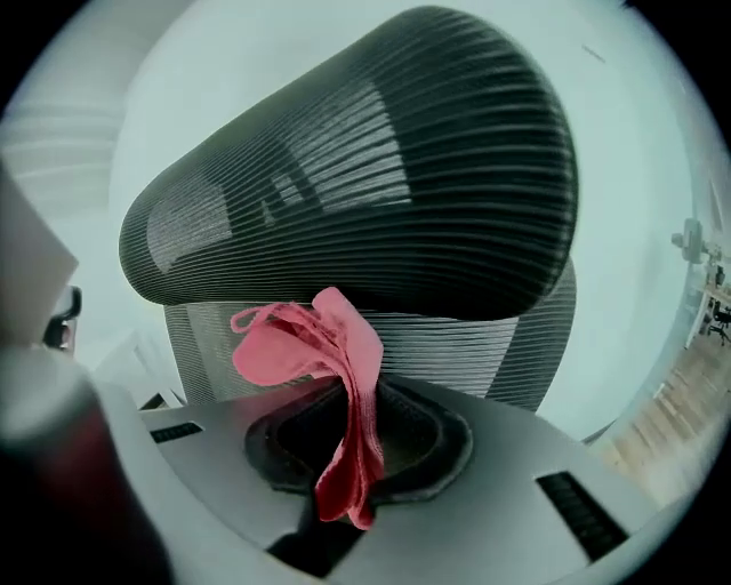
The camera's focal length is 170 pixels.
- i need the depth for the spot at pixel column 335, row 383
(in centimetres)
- 8.8 cm
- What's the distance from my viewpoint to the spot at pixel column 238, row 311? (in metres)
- 0.157 m
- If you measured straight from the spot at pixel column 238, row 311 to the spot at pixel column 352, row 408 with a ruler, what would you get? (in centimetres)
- 15.0 cm
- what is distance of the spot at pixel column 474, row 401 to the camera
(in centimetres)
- 6.2 cm
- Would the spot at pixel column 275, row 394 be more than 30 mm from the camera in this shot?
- yes
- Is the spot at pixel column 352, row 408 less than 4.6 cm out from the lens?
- no
